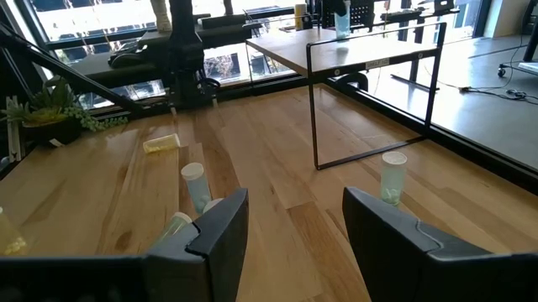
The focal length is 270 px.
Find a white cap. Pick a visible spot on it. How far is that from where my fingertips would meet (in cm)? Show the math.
Where the fingertips would meet: pixel (301, 197), depth: about 10.9 cm
White cap: pixel (193, 170), depth: about 33.2 cm
Ahead = object depth - fingertip depth = 33.2 - 10.9 = 22.3 cm
Right of the fingertips: about -10.9 cm
Down from the fingertips: about 0.5 cm
Total distance = sqrt(ahead^2 + right^2 + down^2) = sqrt(22.3^2 + (-10.9)^2 + 0.5^2) = 24.8 cm
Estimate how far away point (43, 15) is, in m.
3.00
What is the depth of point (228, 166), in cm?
44.8
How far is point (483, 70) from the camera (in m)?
3.26
